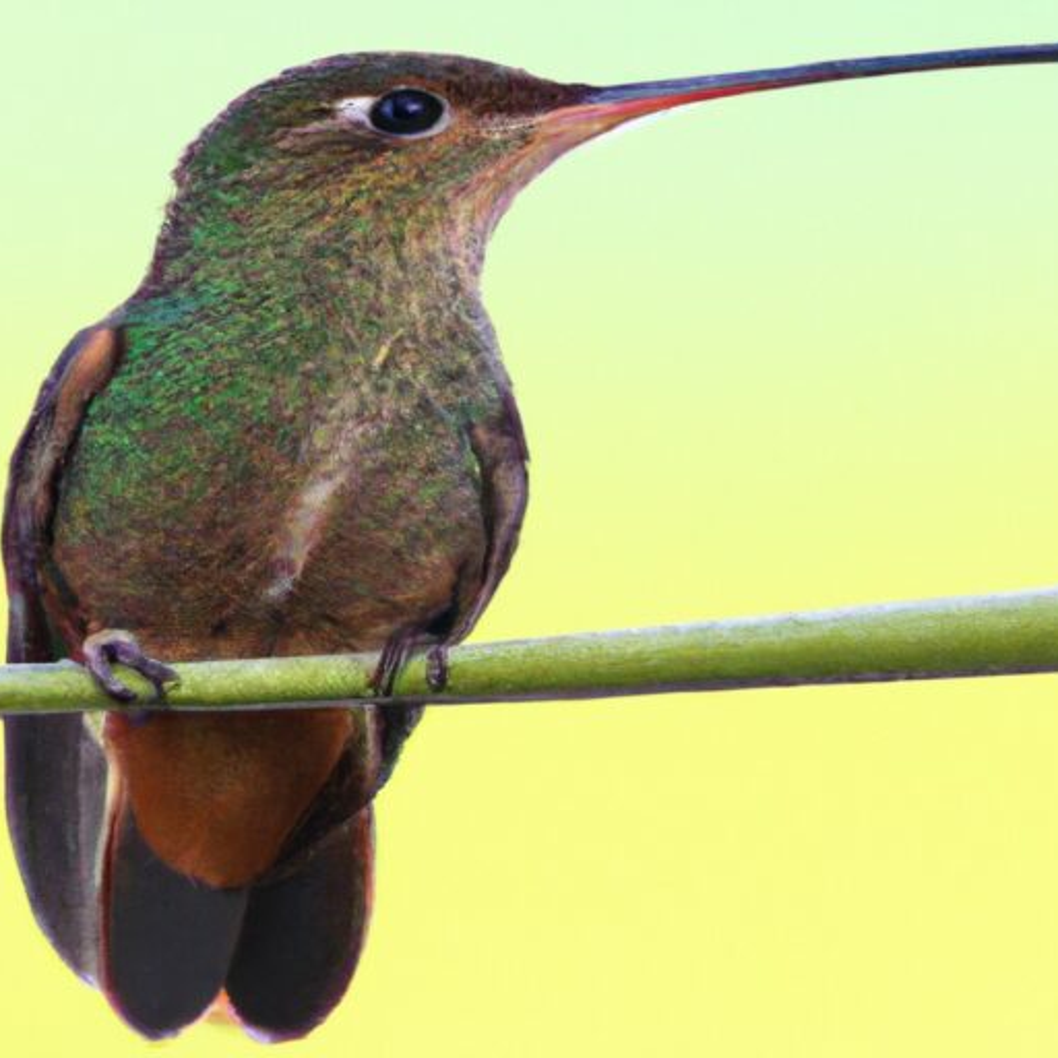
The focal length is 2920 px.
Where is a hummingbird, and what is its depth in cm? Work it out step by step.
Position in the image: (292, 513)
Edges: (85, 976), (490, 67)
Size in the image = sqrt((490 - 85)^2 + (976 - 67)^2) = 995 px
Actual size: about 5.7 cm
Distance = focal length * actual size / size in the image = 2920 * 5.7 / 995 = 16.7 cm
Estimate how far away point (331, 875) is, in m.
0.17
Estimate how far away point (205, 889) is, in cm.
17.3
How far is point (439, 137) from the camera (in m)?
0.17
